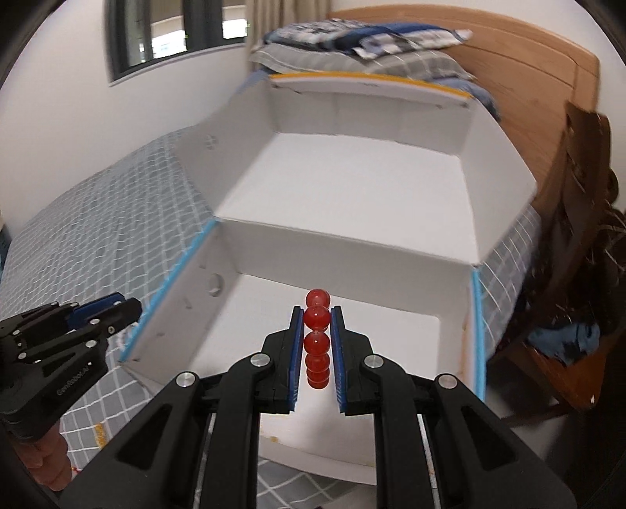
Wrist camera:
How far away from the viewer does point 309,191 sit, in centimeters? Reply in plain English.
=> The camera is separated from point 309,191 by 31.0 centimeters.
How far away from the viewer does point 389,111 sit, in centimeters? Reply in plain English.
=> The camera is separated from point 389,111 by 32.6 centimeters.
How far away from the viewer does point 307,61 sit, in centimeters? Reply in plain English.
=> The camera is separated from point 307,61 by 48.2 centimeters.
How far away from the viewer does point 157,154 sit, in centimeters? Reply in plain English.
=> The camera is separated from point 157,154 by 77.8 centimeters.
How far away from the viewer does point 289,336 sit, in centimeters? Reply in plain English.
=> The camera is separated from point 289,336 by 9.3 centimeters.
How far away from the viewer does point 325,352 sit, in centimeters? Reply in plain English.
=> The camera is separated from point 325,352 by 11.8 centimeters.
